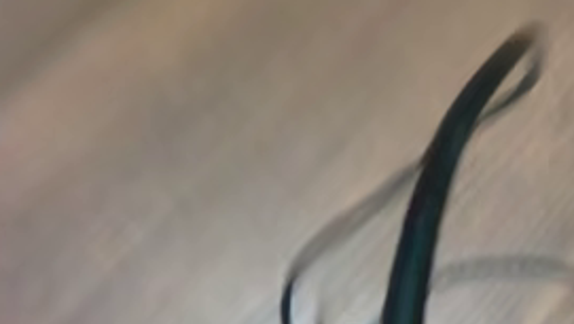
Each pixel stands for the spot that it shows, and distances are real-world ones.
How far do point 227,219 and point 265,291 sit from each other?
0.177 feet

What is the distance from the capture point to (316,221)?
0.434 metres

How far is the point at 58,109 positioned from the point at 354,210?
9.08 inches

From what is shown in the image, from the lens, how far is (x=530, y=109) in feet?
1.393

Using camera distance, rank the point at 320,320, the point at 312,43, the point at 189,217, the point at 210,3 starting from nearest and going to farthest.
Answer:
the point at 320,320 < the point at 189,217 < the point at 312,43 < the point at 210,3

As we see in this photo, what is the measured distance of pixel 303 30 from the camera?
0.494 meters

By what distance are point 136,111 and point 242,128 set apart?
7.9cm

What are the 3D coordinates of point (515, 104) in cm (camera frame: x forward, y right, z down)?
(42.9, 14.9, -3.7)

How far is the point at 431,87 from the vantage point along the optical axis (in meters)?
0.450

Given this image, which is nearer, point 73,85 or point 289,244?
point 289,244

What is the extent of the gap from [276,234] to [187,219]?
60 mm

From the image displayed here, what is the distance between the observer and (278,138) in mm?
464

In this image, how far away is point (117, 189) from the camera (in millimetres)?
480

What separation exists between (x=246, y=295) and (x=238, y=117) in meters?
0.122

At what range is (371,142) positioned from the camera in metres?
0.446

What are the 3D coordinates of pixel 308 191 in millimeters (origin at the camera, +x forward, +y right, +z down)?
(444, 15, 18)

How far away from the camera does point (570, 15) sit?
17.45 inches

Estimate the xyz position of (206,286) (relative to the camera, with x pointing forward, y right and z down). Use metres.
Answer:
(0.437, -0.046, 0.075)

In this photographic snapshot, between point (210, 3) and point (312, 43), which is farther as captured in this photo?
point (210, 3)

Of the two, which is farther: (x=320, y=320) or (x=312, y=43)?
(x=312, y=43)

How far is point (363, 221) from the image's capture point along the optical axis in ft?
1.399

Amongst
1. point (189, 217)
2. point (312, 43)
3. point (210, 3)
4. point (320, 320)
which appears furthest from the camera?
point (210, 3)
